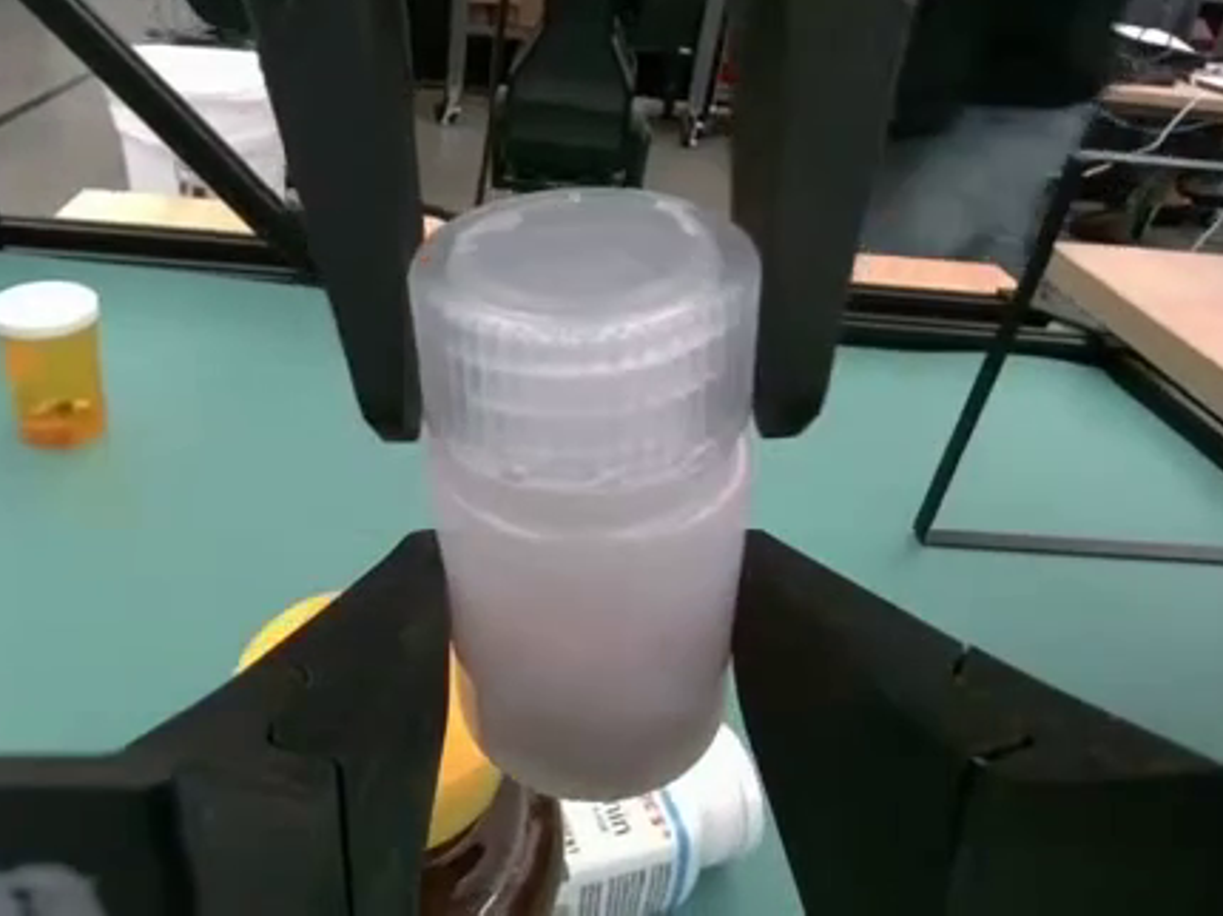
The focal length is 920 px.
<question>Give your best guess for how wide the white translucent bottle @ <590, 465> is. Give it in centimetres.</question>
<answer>3.1 centimetres</answer>
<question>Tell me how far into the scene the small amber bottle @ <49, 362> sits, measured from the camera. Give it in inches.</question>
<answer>15.9 inches</answer>
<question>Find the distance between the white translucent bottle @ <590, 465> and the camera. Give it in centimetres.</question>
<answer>7.9 centimetres</answer>
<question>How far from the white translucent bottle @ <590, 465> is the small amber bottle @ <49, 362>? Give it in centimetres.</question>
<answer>38.3 centimetres</answer>
